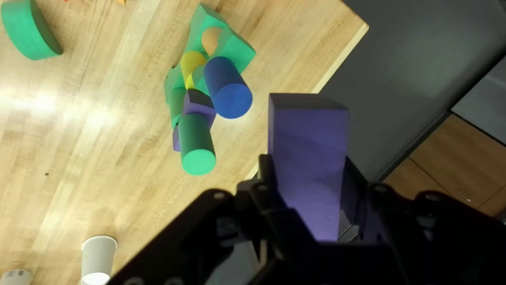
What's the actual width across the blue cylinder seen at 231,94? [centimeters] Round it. approx. 4 centimeters
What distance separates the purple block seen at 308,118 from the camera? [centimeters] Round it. approx. 15 centimeters
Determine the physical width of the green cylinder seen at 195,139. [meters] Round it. approx. 0.03 meters
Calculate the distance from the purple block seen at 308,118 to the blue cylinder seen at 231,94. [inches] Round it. approx. 5 inches
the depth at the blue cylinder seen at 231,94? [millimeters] approx. 269 millimeters
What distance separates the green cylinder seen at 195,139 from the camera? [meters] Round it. approx. 0.31 meters
